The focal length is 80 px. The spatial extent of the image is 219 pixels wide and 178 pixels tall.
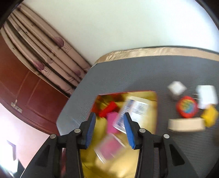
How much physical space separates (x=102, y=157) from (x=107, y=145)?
0.036m

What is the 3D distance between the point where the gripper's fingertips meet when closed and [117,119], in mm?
69

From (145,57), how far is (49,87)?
961 millimetres

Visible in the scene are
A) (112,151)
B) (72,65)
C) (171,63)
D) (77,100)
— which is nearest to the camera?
(112,151)

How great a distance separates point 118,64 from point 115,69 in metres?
0.040

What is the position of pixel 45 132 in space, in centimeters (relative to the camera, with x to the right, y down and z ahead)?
(-80.9, 49.3, 75.9)

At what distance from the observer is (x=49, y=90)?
78.6 cm

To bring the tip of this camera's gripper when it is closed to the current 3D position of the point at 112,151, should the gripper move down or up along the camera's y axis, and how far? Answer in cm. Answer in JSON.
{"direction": "down", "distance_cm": 9.9}

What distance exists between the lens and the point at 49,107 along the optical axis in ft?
2.676

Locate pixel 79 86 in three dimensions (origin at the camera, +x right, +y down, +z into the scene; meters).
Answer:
(-0.185, -0.043, 0.502)

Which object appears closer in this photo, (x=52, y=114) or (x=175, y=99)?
(x=175, y=99)

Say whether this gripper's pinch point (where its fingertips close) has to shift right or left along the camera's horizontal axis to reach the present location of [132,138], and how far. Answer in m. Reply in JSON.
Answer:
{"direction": "right", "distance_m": 0.021}

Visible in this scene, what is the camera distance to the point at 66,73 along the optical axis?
2.274 feet

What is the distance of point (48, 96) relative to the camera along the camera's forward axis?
0.788 meters

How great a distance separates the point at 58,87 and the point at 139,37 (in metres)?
0.771

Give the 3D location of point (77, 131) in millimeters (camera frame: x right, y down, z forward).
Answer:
(-32, 37, 73)

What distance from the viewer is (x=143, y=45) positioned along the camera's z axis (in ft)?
1.215

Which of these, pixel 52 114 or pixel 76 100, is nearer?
pixel 76 100

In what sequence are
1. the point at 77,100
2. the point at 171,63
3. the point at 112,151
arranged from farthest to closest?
1. the point at 77,100
2. the point at 171,63
3. the point at 112,151

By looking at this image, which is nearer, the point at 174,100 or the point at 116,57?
the point at 174,100

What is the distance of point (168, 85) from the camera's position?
0.640ft

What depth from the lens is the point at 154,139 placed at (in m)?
0.064

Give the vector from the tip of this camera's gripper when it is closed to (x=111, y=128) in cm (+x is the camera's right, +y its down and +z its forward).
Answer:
(0.5, 5.0, 6.8)

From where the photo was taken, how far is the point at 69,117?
369 millimetres

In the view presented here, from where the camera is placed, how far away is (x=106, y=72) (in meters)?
0.421

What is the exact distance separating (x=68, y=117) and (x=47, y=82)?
0.490m

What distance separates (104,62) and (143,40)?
0.272 m
